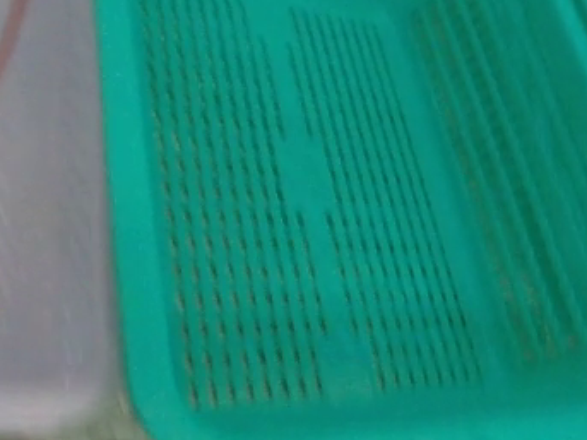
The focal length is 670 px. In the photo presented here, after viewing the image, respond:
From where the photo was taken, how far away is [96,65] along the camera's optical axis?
9.24 inches

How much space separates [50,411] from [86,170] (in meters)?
0.118

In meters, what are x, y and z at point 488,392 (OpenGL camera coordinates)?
(0.105, -0.093, -0.357)

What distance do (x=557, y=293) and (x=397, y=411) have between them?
106 mm

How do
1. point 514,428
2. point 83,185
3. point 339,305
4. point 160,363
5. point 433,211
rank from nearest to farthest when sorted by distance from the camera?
point 160,363, point 514,428, point 83,185, point 339,305, point 433,211

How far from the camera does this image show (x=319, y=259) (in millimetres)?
357

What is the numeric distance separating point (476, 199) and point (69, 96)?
23.7cm

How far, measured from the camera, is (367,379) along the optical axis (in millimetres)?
333

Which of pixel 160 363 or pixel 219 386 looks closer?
pixel 160 363

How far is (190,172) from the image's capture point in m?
0.352

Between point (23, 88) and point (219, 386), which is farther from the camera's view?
point (23, 88)

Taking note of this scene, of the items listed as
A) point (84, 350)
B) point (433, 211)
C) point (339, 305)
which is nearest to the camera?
point (84, 350)

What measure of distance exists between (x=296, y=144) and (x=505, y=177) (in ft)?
0.397

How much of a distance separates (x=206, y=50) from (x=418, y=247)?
16.8 centimetres

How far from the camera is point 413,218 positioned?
40.0cm

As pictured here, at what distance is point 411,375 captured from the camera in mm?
344

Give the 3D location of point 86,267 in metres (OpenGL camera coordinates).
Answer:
(-0.093, -0.022, -0.300)

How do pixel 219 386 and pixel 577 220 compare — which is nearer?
pixel 219 386

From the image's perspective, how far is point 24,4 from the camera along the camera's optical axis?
0.365m

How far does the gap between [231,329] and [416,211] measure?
14.7 centimetres

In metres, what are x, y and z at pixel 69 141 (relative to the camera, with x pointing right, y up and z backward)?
(-0.111, 0.038, -0.333)

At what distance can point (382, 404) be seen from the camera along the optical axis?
1.078 feet

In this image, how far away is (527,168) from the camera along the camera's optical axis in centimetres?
38.1
